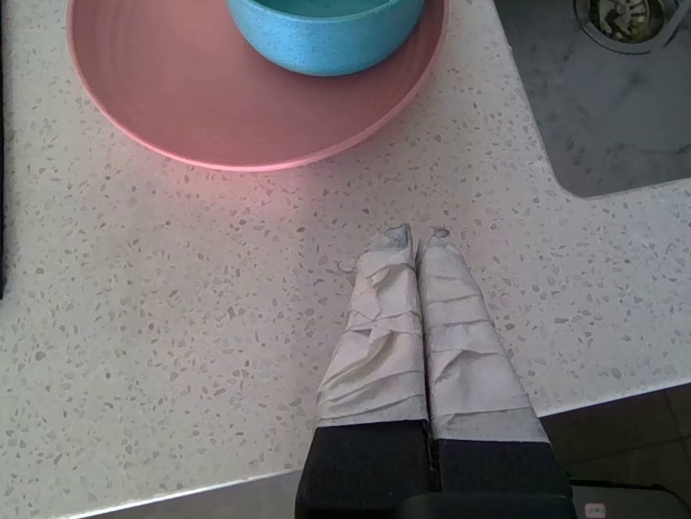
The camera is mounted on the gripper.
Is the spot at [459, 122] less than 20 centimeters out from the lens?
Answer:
no
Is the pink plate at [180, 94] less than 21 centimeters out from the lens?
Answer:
no
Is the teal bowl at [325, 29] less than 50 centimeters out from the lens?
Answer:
yes
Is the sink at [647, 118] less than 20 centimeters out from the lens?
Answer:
no
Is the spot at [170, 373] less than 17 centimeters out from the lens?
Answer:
no
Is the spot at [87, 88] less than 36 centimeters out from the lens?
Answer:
yes
